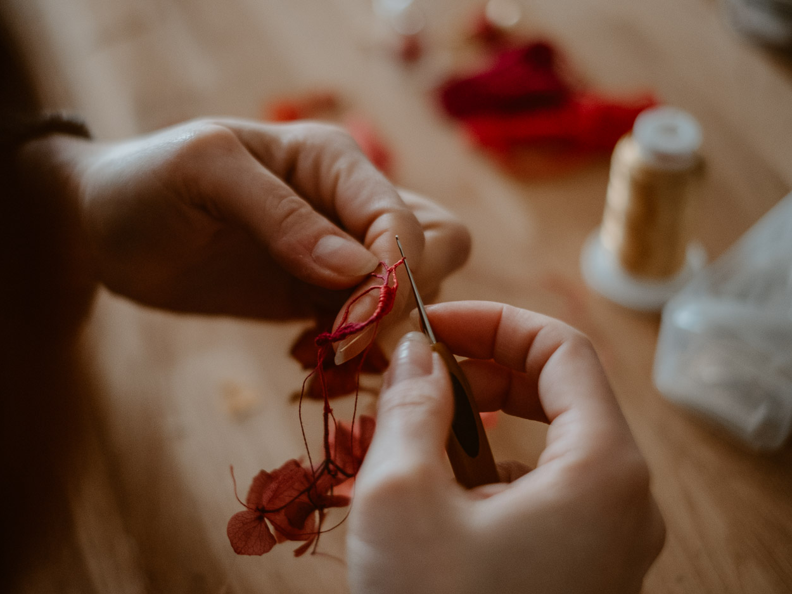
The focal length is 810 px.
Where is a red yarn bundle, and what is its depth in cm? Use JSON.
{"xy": [535, 109], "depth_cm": 41.7}
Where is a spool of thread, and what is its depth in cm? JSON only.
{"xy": [648, 214], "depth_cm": 31.6}
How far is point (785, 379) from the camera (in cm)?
27.7
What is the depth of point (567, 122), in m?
0.402
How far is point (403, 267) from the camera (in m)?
0.214
